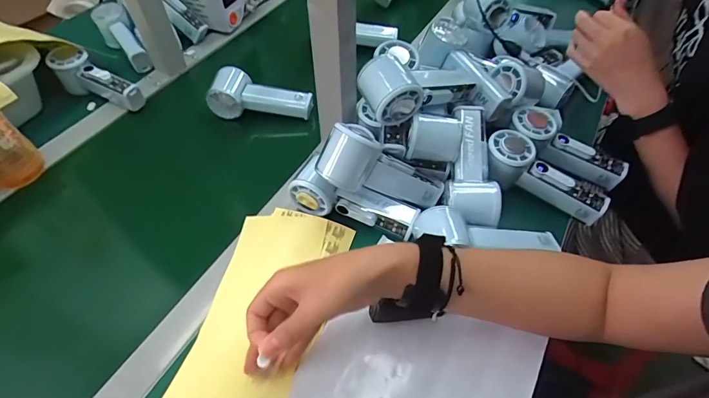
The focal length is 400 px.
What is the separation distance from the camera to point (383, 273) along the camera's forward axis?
0.321 meters

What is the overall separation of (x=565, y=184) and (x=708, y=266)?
19.9cm

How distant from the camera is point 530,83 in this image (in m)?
0.537

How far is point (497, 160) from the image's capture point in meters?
0.491

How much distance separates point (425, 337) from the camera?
393 mm

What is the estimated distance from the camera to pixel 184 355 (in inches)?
15.74

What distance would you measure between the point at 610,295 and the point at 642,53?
322mm

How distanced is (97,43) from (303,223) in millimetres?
608

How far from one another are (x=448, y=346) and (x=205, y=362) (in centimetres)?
23.3

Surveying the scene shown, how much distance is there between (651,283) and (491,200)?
0.176 m

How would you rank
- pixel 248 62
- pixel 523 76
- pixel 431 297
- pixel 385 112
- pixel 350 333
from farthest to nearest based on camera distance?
1. pixel 248 62
2. pixel 523 76
3. pixel 385 112
4. pixel 350 333
5. pixel 431 297

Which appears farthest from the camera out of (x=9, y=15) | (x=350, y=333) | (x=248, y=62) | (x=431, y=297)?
(x=9, y=15)

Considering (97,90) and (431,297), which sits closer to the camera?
(431,297)

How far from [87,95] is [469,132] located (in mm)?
591

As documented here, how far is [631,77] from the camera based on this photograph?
1.612 ft

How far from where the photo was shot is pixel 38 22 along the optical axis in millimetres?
1140

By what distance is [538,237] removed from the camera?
449 mm

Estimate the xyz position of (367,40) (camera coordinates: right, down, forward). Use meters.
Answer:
(0.022, -0.281, 0.715)

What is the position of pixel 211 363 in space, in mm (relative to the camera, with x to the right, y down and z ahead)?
(-138, 158, 388)

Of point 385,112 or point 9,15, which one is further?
point 9,15

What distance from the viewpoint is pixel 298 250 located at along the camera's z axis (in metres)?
0.460

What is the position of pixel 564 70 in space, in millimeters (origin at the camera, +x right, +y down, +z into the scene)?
(333, -204, 642)

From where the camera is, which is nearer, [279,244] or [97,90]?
[279,244]
